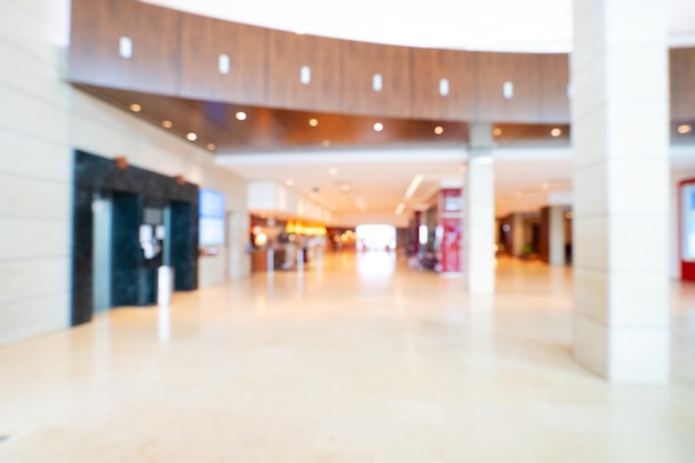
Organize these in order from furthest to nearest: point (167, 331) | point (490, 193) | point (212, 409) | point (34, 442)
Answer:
point (490, 193), point (167, 331), point (212, 409), point (34, 442)

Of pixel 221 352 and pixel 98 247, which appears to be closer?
pixel 221 352

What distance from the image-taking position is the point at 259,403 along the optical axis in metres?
3.41

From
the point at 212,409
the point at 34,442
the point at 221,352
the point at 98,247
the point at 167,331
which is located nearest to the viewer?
the point at 34,442

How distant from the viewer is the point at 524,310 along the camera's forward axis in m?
8.04

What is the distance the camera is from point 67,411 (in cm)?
325

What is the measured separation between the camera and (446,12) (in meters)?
10.5

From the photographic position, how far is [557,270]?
18031mm

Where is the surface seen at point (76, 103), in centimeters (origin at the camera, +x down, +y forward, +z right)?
(-198, 638, -420)

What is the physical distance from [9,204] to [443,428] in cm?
583

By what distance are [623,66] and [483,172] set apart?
21.8ft

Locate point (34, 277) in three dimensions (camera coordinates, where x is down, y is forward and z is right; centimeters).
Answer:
(63, 566, -430)

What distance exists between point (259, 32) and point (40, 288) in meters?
5.04

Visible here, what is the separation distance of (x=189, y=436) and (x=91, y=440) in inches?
25.6

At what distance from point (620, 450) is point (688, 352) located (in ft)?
11.1

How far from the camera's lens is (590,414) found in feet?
10.6

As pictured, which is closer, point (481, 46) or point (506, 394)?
point (506, 394)

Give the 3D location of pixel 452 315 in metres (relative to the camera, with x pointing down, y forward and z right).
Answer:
(1.51, 7.38, 1.88)

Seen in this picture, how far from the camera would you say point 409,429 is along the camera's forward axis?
116 inches

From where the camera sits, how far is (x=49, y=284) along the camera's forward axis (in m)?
5.90

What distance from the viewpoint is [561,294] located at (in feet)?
33.7

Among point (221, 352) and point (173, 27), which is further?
point (173, 27)

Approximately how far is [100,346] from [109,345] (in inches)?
3.8
